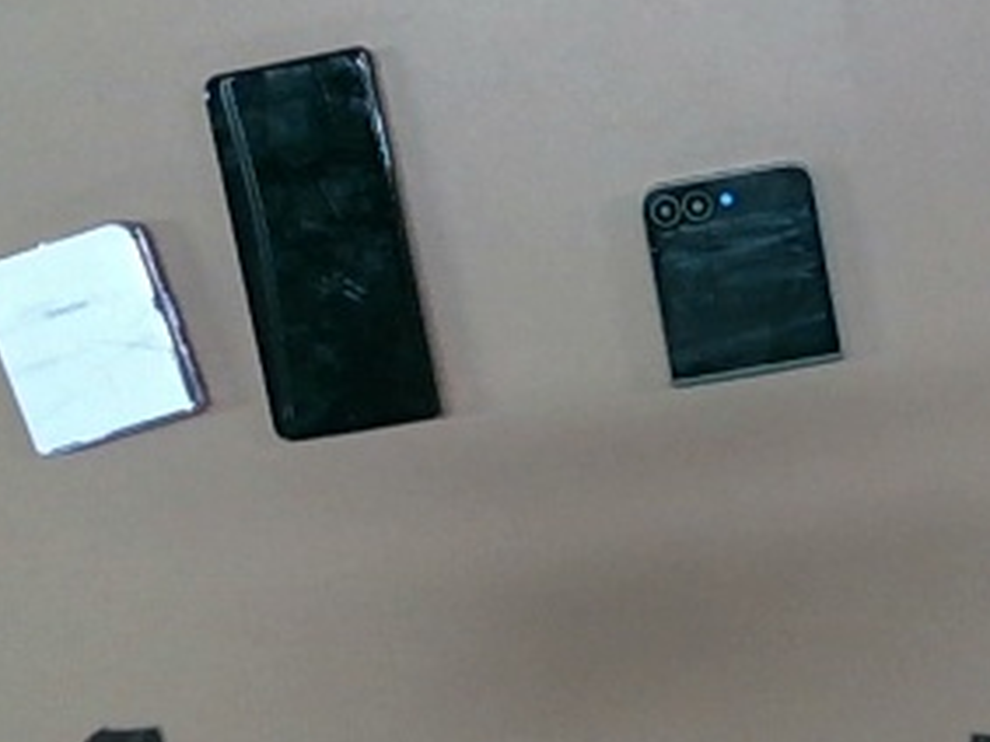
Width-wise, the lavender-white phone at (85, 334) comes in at 7.8 cm.
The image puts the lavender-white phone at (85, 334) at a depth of 56.3 cm.
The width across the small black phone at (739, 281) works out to 7.2 cm.
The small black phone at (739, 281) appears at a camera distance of 56.0 cm.
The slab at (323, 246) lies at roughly 56.3 cm from the camera.
